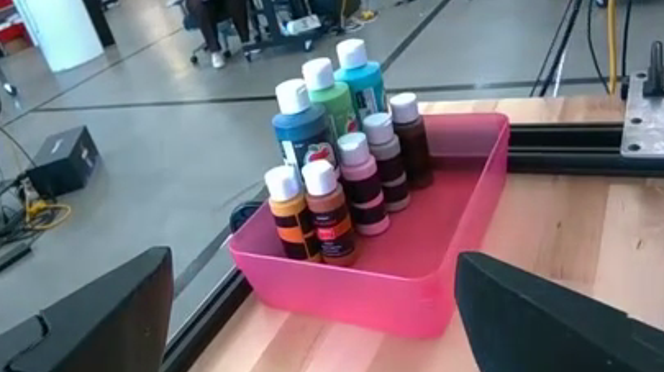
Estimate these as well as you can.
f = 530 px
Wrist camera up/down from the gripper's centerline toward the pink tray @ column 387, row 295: Down
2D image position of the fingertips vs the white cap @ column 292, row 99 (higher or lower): Lower
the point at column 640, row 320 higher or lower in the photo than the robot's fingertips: Lower
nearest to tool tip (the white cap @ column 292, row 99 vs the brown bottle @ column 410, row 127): The white cap
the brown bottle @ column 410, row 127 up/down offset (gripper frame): 76 mm down
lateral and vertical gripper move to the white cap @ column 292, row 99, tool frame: 11 mm right; 38 mm down
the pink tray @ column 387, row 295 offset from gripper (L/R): 75 mm right
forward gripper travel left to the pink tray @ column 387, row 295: 230 mm
